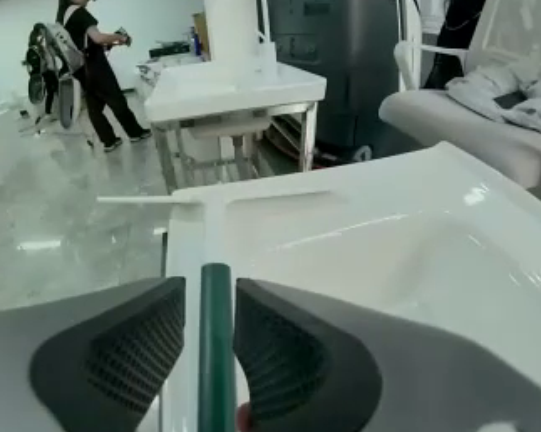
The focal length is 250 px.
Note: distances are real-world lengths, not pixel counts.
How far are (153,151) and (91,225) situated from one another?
0.944 meters

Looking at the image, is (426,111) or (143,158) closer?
(426,111)

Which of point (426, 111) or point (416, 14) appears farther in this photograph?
point (416, 14)

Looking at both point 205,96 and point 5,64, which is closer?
point 205,96

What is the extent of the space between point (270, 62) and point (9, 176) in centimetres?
265.8

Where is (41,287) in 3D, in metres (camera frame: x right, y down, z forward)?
(-1.091, 0.425, 0.949)

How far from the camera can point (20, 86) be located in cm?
289.1

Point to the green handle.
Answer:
(213, 350)

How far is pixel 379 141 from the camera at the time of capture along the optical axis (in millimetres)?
1132

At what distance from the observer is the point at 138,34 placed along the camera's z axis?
3176mm

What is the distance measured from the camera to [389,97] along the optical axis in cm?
71.0

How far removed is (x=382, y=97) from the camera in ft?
3.346

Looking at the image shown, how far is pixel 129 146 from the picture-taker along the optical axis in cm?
207.0

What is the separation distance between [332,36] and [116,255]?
1.413 m

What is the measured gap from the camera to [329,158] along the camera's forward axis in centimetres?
112.9

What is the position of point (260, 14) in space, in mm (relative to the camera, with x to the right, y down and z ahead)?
(-4, -1005, 1027)

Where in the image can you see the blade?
(223,200)

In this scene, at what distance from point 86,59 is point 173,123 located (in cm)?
173.7

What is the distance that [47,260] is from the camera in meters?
1.061
